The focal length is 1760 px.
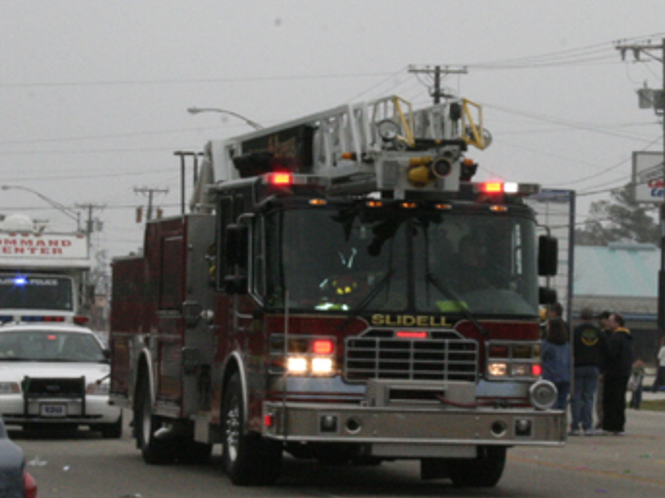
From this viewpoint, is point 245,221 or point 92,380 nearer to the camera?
point 245,221

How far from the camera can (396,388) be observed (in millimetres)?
15920

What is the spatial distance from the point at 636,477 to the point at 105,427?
929 centimetres

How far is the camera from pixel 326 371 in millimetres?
15886

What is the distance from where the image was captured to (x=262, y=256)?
646 inches

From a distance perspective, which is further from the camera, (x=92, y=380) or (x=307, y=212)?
(x=92, y=380)

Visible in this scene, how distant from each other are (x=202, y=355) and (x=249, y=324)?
2.04 meters

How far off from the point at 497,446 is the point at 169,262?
5273 mm

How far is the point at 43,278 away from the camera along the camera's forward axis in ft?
124

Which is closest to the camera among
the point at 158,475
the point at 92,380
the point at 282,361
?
the point at 282,361

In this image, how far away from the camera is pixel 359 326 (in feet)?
52.4

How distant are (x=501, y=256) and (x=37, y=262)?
2248 cm

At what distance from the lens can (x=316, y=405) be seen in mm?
15819

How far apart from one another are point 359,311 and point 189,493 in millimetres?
2438

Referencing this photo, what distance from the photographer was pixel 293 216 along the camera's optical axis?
16226 mm

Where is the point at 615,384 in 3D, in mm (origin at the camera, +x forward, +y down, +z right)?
(27480, 2136, 4442)

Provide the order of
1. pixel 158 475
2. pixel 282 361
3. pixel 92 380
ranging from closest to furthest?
1. pixel 282 361
2. pixel 158 475
3. pixel 92 380

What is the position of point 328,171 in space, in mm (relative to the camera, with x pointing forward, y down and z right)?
(16838, -739, -36)

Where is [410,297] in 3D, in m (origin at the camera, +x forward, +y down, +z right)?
(16.13, 0.44, 0.71)

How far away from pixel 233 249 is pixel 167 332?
3.46 metres

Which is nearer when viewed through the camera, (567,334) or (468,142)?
(468,142)

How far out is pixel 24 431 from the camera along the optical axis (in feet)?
87.3

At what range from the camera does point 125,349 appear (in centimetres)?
2237
